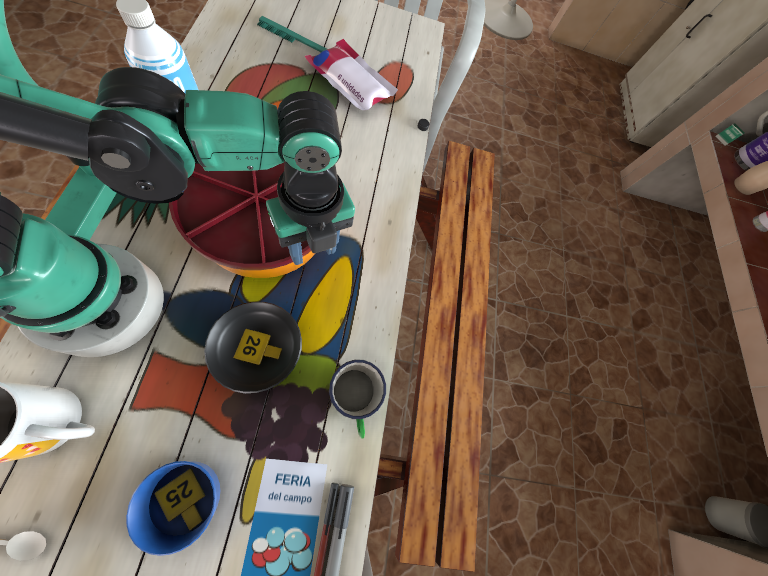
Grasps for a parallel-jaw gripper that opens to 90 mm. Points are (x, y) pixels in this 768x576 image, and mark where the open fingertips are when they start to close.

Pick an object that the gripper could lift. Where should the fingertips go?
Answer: [[342, 361], [365, 421]]

